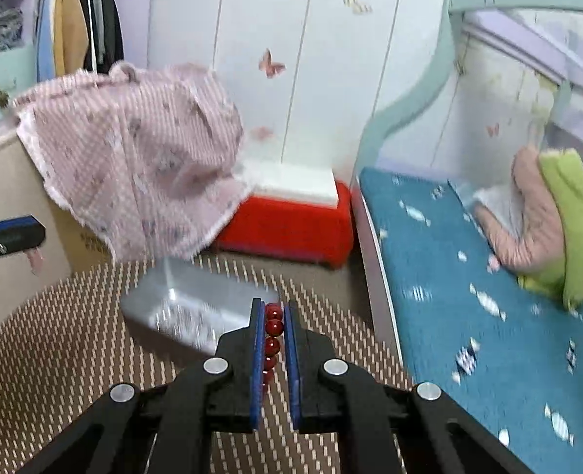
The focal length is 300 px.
the spot at x=233, y=447 distance to camera (m): 0.230
the spot at x=262, y=140 z distance from camera (m): 1.471
the spot at x=425, y=222–the spot at x=102, y=326 distance (m): 1.188
range to the spot at x=425, y=222 (m): 1.175
the spot at x=401, y=98 → the spot at x=262, y=140 length (m): 0.729
sensor-to-spot at x=102, y=326 distance (m): 0.303
nearer to lens (the spot at x=206, y=160 / the spot at x=228, y=76): spot at x=206, y=160
range to the spot at x=401, y=98 (m): 1.287
